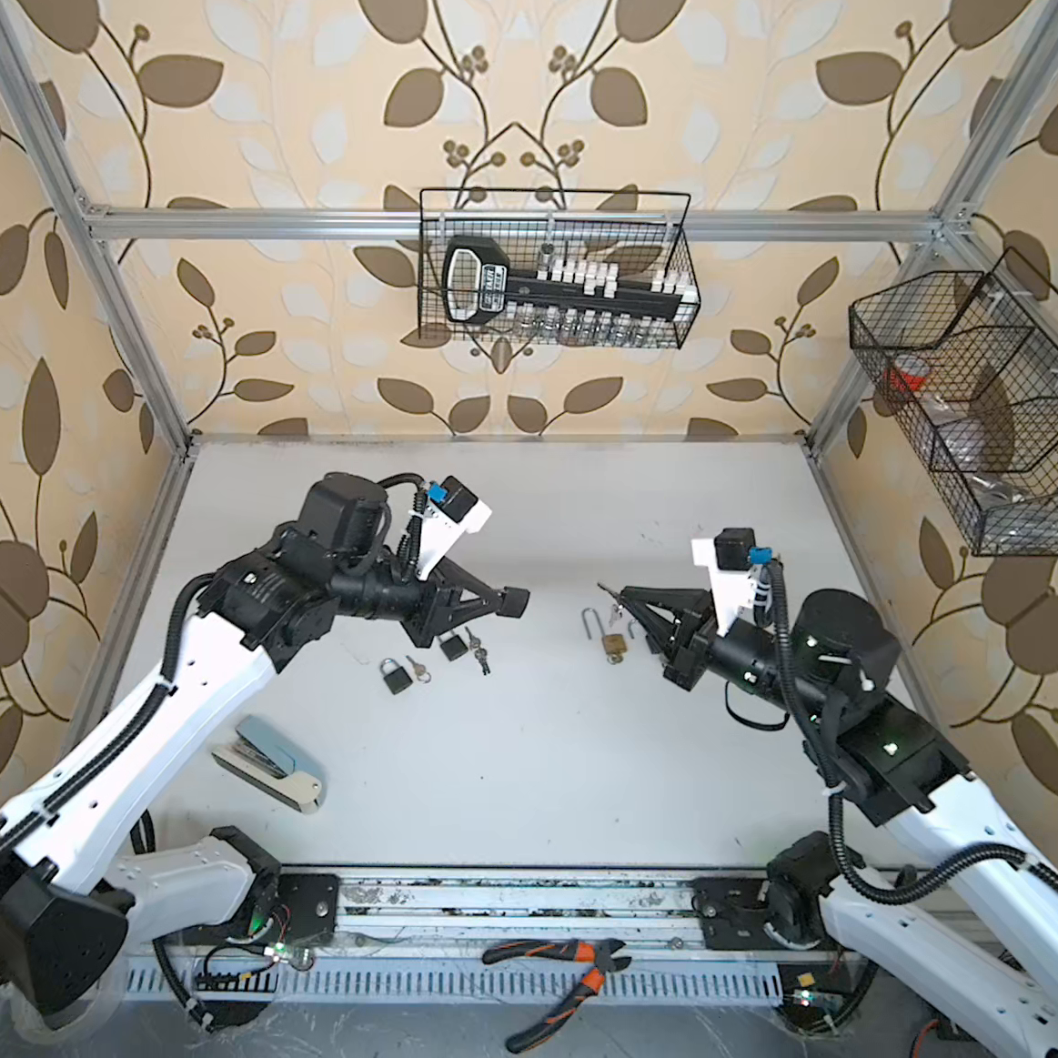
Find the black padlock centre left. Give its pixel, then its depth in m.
(398, 679), 0.935 m
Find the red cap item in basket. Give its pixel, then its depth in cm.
(909, 373), 89.3 cm
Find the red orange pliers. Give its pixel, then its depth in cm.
(602, 953), 72.2 cm
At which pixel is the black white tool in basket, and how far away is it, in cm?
(477, 280), 85.8 cm
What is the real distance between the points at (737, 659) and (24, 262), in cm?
95.0
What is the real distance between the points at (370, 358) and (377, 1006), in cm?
89.2
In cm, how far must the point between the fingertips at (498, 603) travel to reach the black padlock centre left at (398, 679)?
32.5
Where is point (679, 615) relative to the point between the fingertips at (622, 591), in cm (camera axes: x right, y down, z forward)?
3.9, 1.5, -5.4
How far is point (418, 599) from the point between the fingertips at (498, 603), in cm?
10.4
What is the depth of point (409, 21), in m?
0.77
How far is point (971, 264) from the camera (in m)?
0.87
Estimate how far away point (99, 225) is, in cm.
93.9
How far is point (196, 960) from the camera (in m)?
0.73
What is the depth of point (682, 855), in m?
0.80
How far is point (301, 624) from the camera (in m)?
0.50
